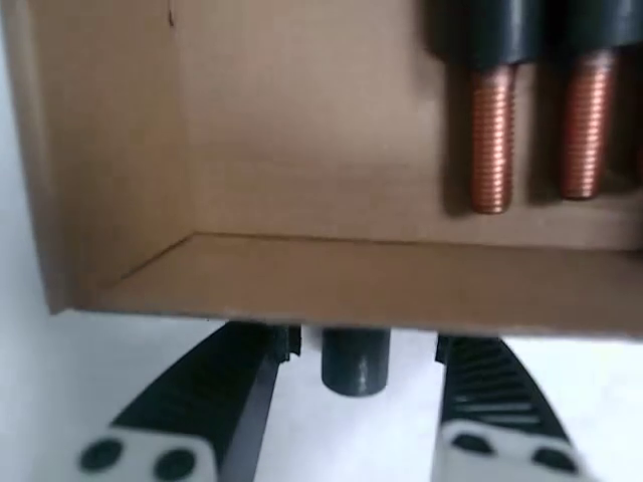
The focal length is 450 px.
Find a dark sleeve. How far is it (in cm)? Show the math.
Location: (356, 362)
Edges: (322, 362), (388, 362)
Span in pixels = 388 - 322 = 66 px
Physical span ≈ 1.8 cm
Distance from the camera = focal length * physical span / span in pixels = 450 * 1.8 / 66 = 12.3 cm
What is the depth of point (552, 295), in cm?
9.4
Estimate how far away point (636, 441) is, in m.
0.139
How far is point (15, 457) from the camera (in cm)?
16.4
